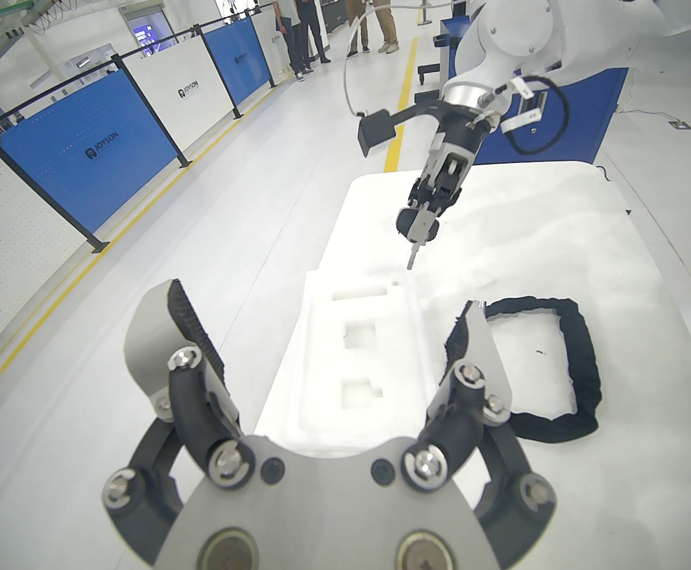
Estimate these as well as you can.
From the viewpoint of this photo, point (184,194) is 2.6 m away.
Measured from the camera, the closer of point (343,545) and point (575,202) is point (343,545).
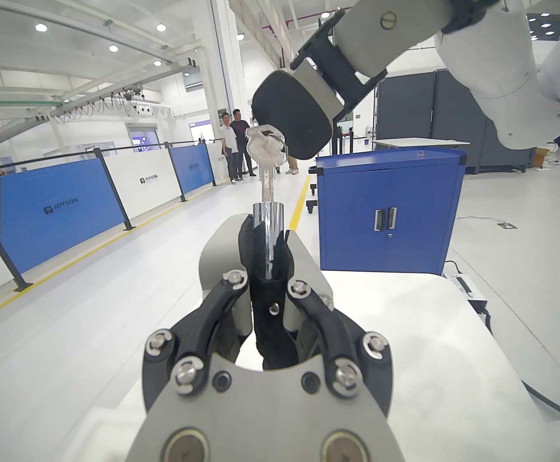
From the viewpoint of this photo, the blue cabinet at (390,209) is 1.0 m away.
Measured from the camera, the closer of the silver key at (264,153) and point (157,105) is the silver key at (264,153).
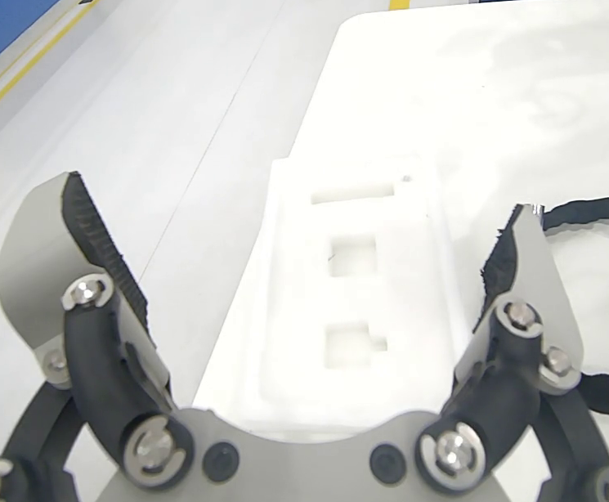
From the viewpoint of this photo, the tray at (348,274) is 0.4 m away.
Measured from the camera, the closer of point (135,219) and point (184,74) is point (135,219).
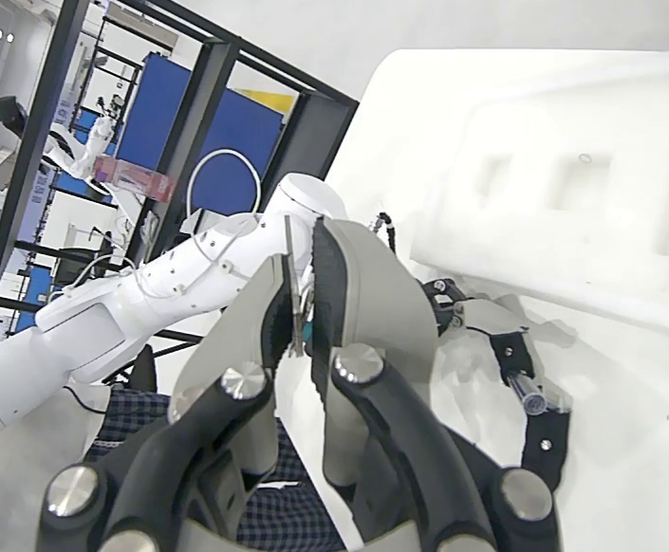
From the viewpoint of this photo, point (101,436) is 0.8 m away.
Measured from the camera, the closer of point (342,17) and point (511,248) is point (511,248).
